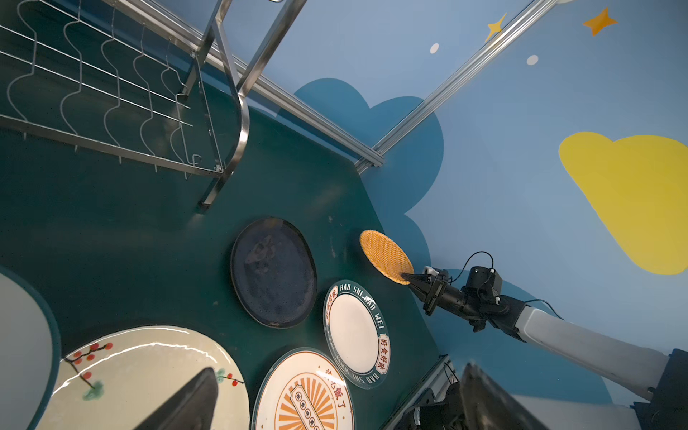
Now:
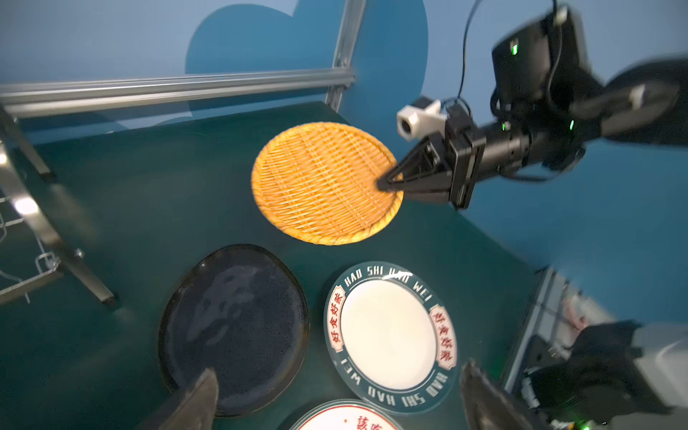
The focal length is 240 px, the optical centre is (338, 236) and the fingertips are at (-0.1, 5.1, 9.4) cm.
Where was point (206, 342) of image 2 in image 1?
[255, 270]
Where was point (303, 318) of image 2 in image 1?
[313, 291]
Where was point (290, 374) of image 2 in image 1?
[299, 319]
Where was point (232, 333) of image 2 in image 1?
[269, 274]
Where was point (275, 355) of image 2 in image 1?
[291, 304]
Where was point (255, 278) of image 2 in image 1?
[291, 250]
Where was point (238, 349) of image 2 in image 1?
[271, 286]
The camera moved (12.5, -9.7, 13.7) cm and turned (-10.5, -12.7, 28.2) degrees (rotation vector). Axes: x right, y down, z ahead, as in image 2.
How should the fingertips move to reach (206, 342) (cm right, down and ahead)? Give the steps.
Same point in image 1: (255, 270)
Lens distortion: small
Without the rotation = (255, 270) rotated by (10.5, 12.7, -28.2) degrees = (324, 247)
Parallax in x = 324 - 206 = 118 px
Pixels from centre = 324 - 338 = -14 px
Depth = (focal length * move right - pixels from centre * move ahead) / parallax = (240 * 12.5 - (-14) * 13.7) / 118 = (3000 - (-191.8)) / 118 = 3191.8 / 118 = 27.0 cm
Right of the camera: about -14.8 cm
Down from the camera: about 11.0 cm
From the fingertips = (right, down, depth) - fingertips = (-14.8, 11.0, 27.0) - (-0.1, 5.1, 9.4) = (-14.7, 5.9, 17.6) cm
If I closed now, would that point be between the fingertips? no
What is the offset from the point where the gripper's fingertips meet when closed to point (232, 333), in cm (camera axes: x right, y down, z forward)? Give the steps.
Same point in image 1: (269, 274)
Lens distortion: small
Without the rotation = (269, 274) rotated by (10.5, 12.7, -28.2) degrees = (337, 245)
Parallax in x = 337 - 232 = 105 px
Pixels from centre = 337 - 338 = -1 px
Depth = (focal length * move right - pixels from centre * move ahead) / parallax = (240 * 12.5 - (-1) * 13.7) / 105 = (3000 - (-13.7)) / 105 = 3013.7 / 105 = 28.7 cm
Right of the camera: about -12.7 cm
Down from the camera: about 10.7 cm
From the fingertips = (right, down, depth) - fingertips = (-12.7, 10.7, 28.7) - (-0.1, 5.1, 9.4) = (-12.6, 5.6, 19.3) cm
If I closed now, would that point be between the fingertips? no
